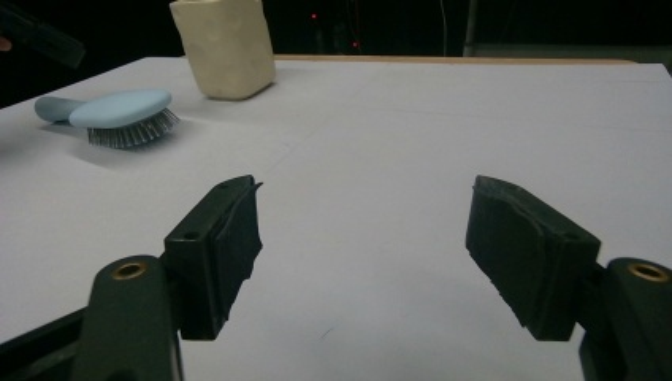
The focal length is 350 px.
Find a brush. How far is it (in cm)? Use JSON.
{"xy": [127, 118], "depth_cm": 29.4}
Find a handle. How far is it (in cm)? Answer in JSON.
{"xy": [54, 107], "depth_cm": 39.2}
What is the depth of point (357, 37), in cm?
191.9
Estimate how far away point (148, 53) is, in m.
1.36
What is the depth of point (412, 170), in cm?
24.5
